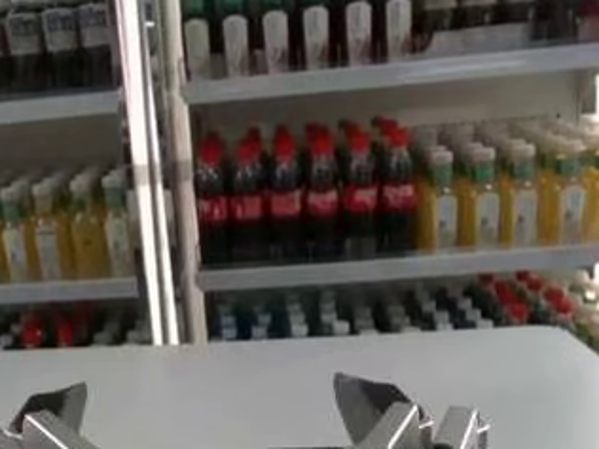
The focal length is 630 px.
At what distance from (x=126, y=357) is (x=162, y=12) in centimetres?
71.1

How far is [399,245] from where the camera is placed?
124.7 cm

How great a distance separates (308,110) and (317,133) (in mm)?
174

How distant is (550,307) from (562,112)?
1.702 ft

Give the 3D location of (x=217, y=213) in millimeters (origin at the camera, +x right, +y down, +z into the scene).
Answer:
(-160, -21, 1194)

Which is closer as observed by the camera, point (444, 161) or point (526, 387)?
point (526, 387)

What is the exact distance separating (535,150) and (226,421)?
92.6cm

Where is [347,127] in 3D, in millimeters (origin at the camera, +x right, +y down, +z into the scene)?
(95, -201, 1366)

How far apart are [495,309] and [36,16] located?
106.1 centimetres

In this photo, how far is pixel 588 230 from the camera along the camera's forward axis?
1.246 metres

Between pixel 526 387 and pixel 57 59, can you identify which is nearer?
pixel 526 387

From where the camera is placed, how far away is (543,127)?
1.417m

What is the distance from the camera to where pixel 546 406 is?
1.765 ft

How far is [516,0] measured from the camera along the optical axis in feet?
3.958

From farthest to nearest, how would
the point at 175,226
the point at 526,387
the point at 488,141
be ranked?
1. the point at 488,141
2. the point at 175,226
3. the point at 526,387

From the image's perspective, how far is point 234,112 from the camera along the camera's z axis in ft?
4.862

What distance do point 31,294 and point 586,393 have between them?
0.992 m

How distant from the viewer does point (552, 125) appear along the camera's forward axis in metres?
1.429

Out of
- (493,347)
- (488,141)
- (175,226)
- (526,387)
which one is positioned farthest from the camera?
(488,141)

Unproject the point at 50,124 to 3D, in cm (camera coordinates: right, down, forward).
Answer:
(-59.9, -24.3, 145.3)

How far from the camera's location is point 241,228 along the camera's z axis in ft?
3.990

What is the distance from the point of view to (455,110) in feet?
5.063
